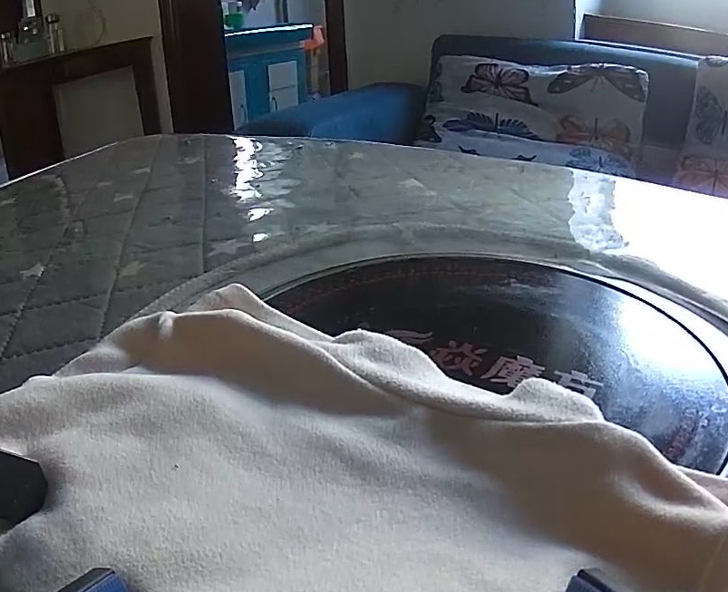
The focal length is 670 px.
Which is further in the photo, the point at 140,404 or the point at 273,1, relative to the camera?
the point at 273,1

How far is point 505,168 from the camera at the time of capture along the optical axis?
563 mm

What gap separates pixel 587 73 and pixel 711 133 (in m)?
0.36

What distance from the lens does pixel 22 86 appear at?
102.21 inches

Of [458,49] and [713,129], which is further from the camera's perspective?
[458,49]

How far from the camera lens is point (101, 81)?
109.13 inches

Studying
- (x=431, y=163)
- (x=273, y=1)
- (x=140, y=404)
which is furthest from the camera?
(x=273, y=1)

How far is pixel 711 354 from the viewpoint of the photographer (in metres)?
0.28

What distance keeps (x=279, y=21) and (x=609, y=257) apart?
4.05m

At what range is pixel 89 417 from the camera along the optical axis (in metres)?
0.21

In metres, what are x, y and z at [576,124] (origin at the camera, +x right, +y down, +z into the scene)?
(0.562, -0.474, 1.707)

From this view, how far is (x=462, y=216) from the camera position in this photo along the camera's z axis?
17.50 inches

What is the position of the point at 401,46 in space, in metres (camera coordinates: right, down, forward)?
(0.123, -0.830, 2.117)

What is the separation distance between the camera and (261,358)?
241 mm

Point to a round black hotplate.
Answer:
(527, 371)

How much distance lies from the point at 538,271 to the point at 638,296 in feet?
0.19

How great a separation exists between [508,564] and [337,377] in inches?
3.71

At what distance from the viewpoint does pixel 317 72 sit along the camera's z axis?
12.677 ft
